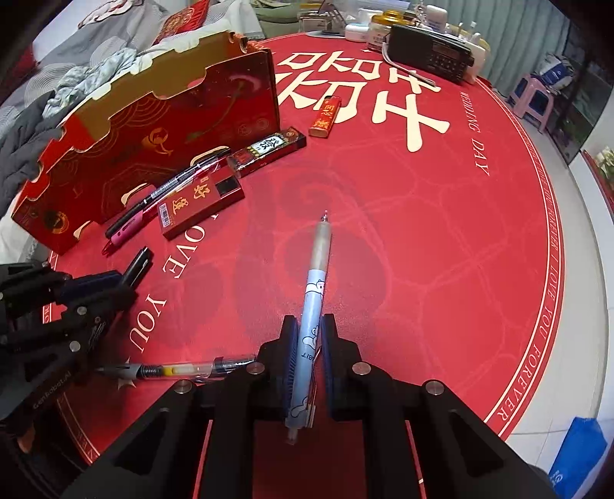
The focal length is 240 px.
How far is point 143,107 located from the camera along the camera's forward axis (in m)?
0.108

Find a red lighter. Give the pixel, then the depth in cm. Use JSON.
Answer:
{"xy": [326, 118], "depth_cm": 19.7}

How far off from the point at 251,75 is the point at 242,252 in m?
0.131

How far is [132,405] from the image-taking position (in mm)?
105

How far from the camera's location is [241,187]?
16.1 centimetres

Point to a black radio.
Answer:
(429, 51)

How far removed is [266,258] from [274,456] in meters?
0.121

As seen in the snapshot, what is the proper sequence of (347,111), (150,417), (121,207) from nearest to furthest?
(150,417) < (121,207) < (347,111)

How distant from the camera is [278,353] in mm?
88

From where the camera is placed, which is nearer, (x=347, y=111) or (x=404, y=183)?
(x=404, y=183)

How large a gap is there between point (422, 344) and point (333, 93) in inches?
11.18

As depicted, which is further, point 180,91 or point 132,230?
point 132,230

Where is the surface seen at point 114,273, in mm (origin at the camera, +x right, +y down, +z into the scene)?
(-143, 9, 130)

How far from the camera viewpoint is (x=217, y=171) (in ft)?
0.550

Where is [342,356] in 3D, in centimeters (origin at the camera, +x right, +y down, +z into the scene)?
(1.3, 3.7, 8.7)

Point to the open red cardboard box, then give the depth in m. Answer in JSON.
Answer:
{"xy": [161, 126], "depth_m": 0.131}

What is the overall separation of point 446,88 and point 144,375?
525 mm

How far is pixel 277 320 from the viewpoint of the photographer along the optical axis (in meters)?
0.131

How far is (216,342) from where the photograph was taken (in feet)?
0.413

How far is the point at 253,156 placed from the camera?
17.4 centimetres
